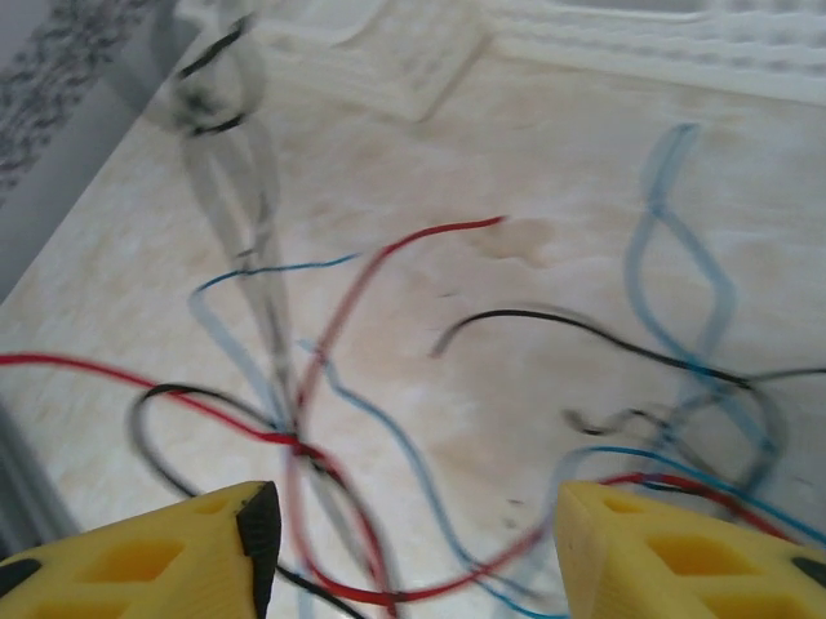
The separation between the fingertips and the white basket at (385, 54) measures 0.269 meters.
